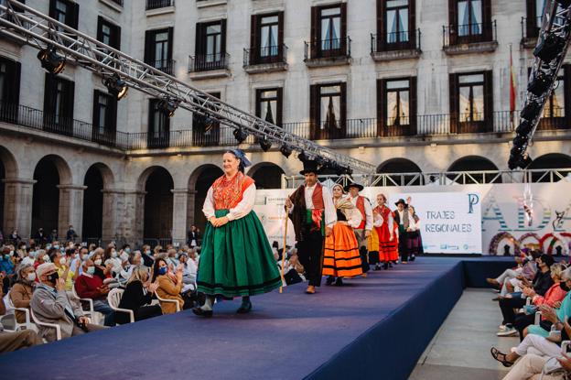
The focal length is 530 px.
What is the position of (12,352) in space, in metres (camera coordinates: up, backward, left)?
(-0.93, -3.05, 1.56)

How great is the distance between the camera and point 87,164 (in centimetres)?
2258

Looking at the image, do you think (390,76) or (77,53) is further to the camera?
(390,76)

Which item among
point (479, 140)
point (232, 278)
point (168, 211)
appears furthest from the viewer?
point (168, 211)

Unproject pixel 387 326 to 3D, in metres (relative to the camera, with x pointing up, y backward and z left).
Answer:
(-1.05, -4.09, -0.78)

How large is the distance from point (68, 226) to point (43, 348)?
19.8 meters

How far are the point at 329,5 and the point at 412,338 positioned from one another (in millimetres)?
19254

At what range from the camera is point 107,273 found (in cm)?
870

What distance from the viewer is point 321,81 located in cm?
2200

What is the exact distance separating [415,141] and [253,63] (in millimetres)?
7761

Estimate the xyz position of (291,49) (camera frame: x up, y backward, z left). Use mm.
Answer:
(5949, -22672, -253)

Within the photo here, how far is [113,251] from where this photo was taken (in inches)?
456

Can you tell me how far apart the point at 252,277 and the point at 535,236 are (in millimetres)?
13221

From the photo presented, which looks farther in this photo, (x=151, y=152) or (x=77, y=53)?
(x=151, y=152)

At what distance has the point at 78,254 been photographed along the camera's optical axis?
12.0m

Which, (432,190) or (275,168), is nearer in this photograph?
(432,190)

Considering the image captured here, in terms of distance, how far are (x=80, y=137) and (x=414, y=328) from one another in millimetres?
19676

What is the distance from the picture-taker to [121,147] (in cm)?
2464

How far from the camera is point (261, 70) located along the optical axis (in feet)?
74.7

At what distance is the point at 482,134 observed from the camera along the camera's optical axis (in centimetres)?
1958

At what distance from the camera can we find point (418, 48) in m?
20.4

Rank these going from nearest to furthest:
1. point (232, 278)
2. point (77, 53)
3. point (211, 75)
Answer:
1. point (232, 278)
2. point (77, 53)
3. point (211, 75)

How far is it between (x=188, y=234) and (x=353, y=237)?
54.7 ft
